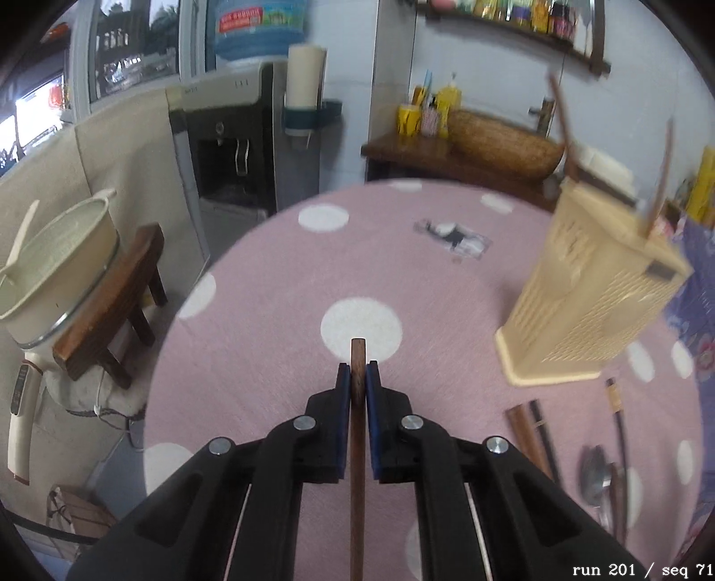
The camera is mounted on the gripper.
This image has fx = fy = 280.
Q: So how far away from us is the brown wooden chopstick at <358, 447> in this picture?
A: 10.9 cm.
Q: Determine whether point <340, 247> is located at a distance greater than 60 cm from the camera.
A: Nope.
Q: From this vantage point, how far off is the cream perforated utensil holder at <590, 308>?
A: 12.9 cm.
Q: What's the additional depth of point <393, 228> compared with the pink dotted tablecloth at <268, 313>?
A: 11.4 cm.
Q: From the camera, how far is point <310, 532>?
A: 12.1 cm.
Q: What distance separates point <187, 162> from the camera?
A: 66.1 cm.
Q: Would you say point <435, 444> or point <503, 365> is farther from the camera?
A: Point <503, 365>.
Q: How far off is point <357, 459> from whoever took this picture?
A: 10.7 cm.
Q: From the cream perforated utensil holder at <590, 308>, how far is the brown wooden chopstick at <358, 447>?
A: 16.2 cm.
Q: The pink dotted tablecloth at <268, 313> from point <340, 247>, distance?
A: 12.2 cm.
